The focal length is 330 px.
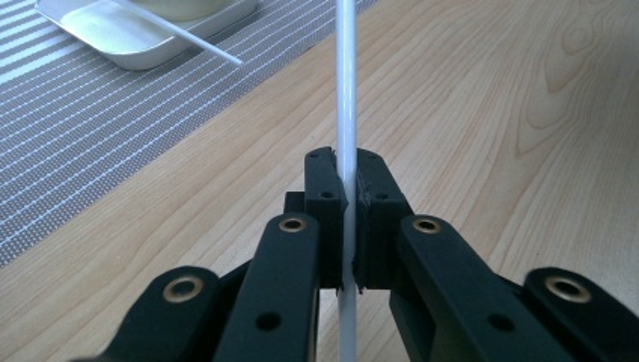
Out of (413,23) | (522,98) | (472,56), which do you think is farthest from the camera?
(413,23)

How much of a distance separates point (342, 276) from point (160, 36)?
26.6 cm

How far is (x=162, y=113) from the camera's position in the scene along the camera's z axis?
8.52 inches

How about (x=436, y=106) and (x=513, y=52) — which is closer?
(x=436, y=106)

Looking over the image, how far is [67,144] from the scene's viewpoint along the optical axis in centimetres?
20.2

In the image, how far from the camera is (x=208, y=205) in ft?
0.572

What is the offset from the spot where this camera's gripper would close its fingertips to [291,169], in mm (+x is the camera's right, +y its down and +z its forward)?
(-26, -9, 77)

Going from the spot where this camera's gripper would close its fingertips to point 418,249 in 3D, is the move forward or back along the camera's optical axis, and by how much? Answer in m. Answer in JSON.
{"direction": "back", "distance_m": 0.044}

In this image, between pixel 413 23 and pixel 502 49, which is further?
pixel 413 23

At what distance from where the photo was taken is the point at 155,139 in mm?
203

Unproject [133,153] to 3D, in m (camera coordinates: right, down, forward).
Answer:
(-0.113, -0.017, 0.197)

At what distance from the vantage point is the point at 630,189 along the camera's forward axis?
17.6 cm

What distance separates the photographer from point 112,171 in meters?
0.188

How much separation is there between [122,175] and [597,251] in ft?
0.822

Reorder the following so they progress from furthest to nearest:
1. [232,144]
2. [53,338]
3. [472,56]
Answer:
[472,56]
[232,144]
[53,338]

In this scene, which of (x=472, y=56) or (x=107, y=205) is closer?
(x=107, y=205)

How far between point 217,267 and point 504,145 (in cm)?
17.6

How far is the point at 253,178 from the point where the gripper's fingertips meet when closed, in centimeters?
8.7

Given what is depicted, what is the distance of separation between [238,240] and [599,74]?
0.901 ft

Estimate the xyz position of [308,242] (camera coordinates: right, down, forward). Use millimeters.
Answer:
(-2, 13, 70)

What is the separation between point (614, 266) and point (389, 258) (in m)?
0.138

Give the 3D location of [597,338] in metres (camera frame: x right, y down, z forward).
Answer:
(0.042, 0.024, 0.049)

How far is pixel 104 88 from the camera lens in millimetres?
234

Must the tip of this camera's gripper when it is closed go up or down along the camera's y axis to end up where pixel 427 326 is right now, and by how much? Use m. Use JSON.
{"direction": "down", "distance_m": 0.029}

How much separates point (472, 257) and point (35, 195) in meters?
0.219

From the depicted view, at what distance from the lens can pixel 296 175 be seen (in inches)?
7.30

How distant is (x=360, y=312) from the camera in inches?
5.56
